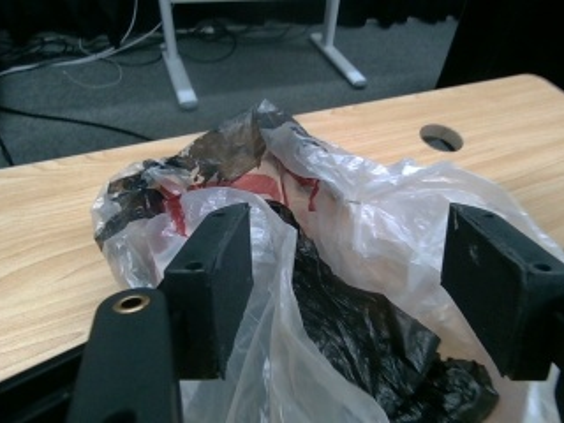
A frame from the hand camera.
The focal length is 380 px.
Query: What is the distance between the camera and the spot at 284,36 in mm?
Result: 1944 millimetres
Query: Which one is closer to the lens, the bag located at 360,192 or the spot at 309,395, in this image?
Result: The spot at 309,395
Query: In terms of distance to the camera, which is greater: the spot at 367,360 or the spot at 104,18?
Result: The spot at 104,18
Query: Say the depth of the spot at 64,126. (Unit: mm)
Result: 1357 millimetres
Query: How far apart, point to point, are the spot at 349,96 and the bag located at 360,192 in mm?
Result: 1563 millimetres
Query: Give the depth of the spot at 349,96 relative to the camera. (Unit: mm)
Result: 1629 millimetres
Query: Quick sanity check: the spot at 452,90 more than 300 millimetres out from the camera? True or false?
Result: True
